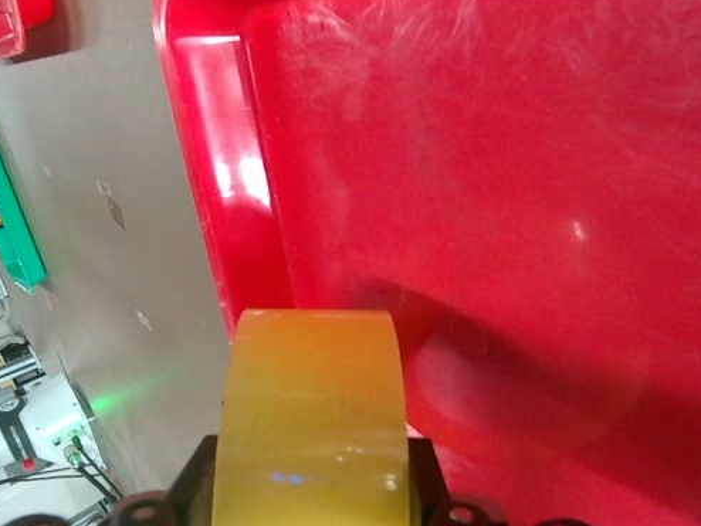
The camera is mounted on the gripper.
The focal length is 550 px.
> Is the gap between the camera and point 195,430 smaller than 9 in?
no
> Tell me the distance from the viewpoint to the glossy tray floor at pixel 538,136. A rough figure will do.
6 in
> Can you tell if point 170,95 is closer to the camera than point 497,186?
no
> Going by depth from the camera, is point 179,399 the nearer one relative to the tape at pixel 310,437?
no
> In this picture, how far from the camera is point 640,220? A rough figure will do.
5 in
